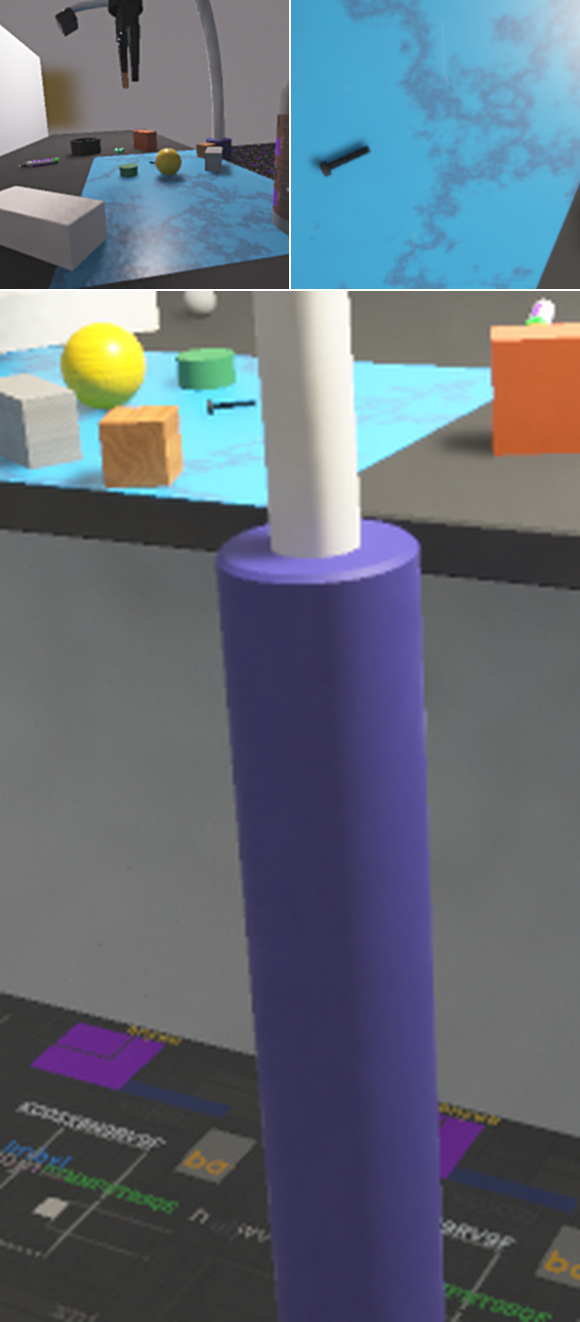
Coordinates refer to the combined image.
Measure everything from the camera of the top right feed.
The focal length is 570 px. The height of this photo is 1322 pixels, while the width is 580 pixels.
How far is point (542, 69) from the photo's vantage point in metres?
0.328

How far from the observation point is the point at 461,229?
0.372 m

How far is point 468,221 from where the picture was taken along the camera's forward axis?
37.0 cm

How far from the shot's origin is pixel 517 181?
14.20 inches

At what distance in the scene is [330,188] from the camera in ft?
1.127
